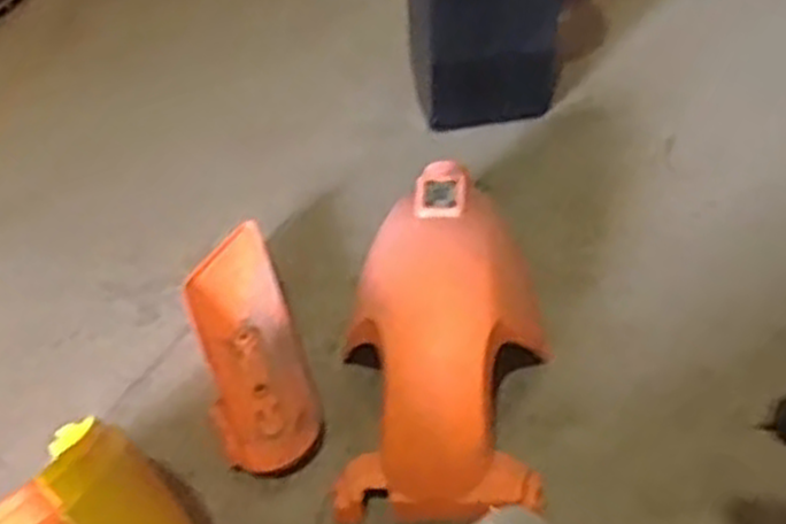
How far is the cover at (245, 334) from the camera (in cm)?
106.1
